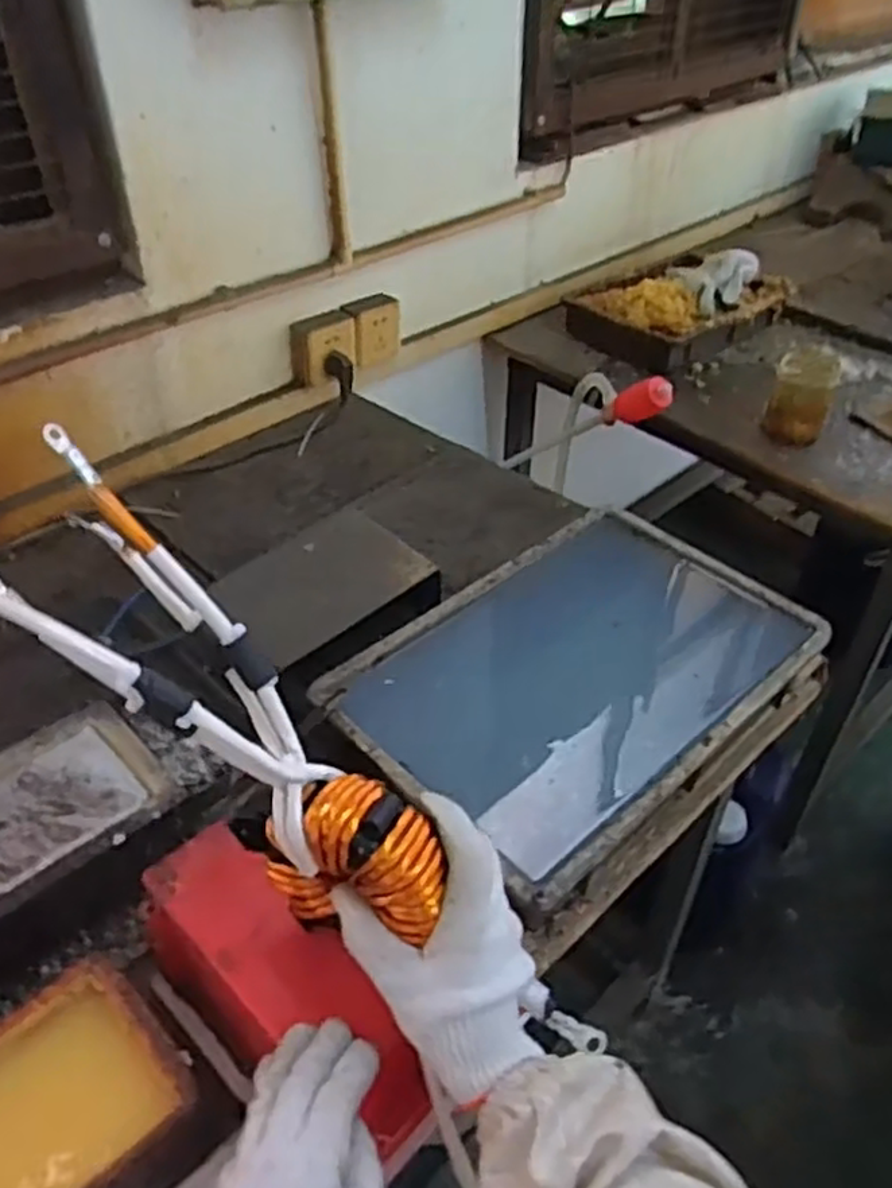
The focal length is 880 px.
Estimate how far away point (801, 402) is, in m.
1.27
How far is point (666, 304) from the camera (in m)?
1.54
